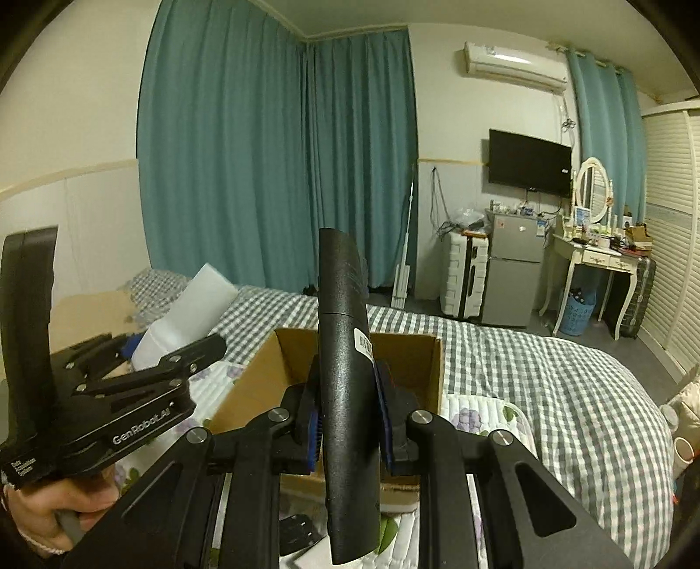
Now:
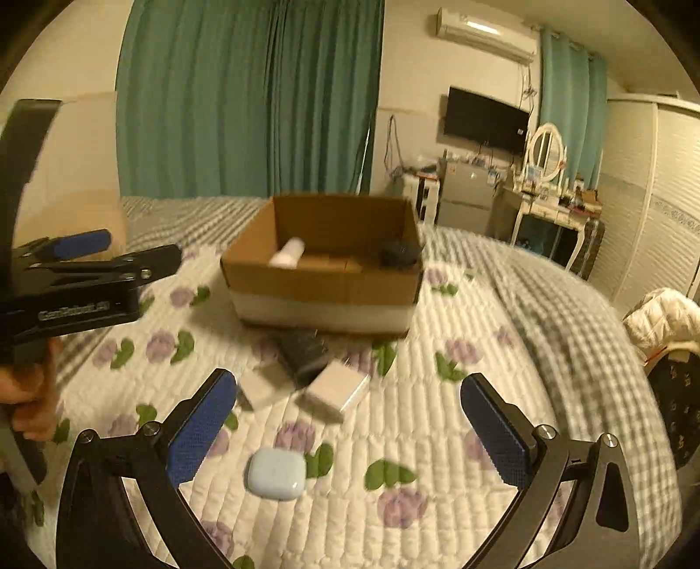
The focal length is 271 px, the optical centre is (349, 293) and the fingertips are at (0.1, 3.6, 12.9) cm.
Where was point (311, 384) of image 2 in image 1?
[299, 557]
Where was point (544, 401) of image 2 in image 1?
out of view
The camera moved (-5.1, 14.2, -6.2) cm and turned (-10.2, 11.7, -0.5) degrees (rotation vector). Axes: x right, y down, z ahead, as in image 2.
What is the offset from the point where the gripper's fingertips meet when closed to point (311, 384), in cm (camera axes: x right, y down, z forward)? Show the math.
In image 1: (299, 557)
Lens distortion: too large to triangulate
Depth ≈ 26.5 cm
Right of the camera ≈ -4.0 cm
Down from the camera ≈ 9.3 cm
Offset = (right, down, depth) - fingertips = (-4.0, 9.3, 26.5) - (0.1, 3.6, 12.9) = (-4.1, 5.7, 13.6) cm
Between the fingers? no
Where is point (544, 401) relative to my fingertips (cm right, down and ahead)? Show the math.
In image 1: out of view, so can't triangulate
Depth ≈ 22.0 cm
Right of the camera ≈ 21.2 cm
Down from the camera ≈ 11.6 cm
Offset = (right, down, depth) - fingertips = (21.2, 11.6, 22.0) - (0.1, 3.6, 12.9) = (21.1, 8.0, 9.1) cm
Between the fingers? no
